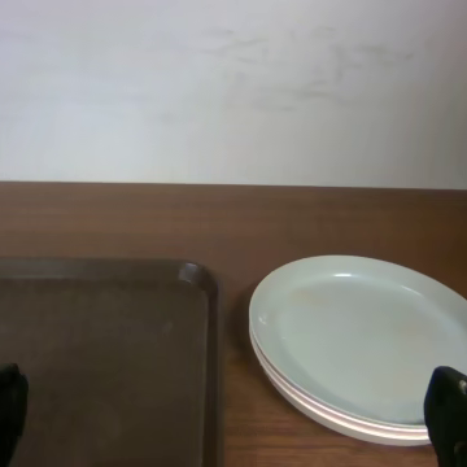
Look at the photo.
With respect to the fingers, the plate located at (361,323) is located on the right.
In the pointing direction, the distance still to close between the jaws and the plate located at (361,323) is 222 mm.
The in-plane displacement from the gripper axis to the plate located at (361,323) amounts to 116 mm right and 148 mm down.
